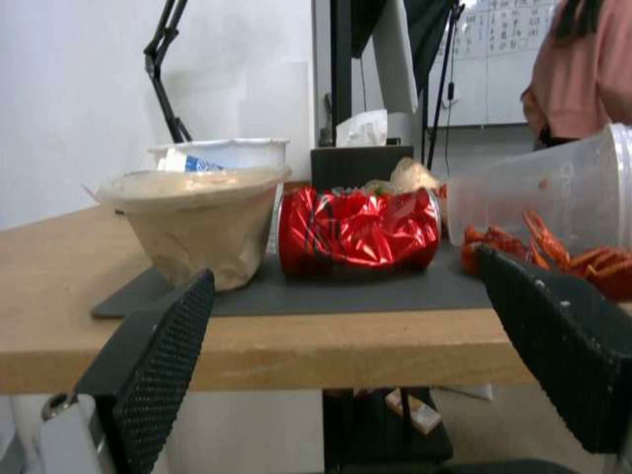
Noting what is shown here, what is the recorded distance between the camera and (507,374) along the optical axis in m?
0.19

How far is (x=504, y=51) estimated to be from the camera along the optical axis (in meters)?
2.41

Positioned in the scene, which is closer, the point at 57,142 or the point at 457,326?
the point at 457,326

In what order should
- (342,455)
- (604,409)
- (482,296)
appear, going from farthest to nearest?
(342,455)
(482,296)
(604,409)

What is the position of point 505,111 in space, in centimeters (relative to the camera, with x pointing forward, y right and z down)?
(249.6, 147.0, -77.7)

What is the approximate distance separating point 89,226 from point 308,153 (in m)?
0.47

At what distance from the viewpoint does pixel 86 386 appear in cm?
7.1

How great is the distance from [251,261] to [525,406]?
4.948 ft

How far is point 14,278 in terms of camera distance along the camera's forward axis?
31.5 centimetres

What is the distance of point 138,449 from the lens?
0.07 metres

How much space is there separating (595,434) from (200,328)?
0.357 feet

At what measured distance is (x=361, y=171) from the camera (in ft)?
2.39

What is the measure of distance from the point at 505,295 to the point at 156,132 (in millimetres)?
904

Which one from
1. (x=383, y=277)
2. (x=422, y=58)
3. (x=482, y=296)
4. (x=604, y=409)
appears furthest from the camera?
(x=422, y=58)

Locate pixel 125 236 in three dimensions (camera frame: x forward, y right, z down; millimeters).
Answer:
(452, -271, -8)

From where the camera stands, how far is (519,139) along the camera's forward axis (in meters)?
2.86

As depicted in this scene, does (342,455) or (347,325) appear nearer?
(347,325)

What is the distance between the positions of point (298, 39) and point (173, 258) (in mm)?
677

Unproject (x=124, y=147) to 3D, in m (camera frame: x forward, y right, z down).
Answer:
(0.840, -0.506, -0.191)

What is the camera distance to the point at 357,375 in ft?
0.63

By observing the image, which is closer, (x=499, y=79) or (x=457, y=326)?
(x=457, y=326)

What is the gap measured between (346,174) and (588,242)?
1.661 feet

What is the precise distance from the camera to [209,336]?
20.4 centimetres
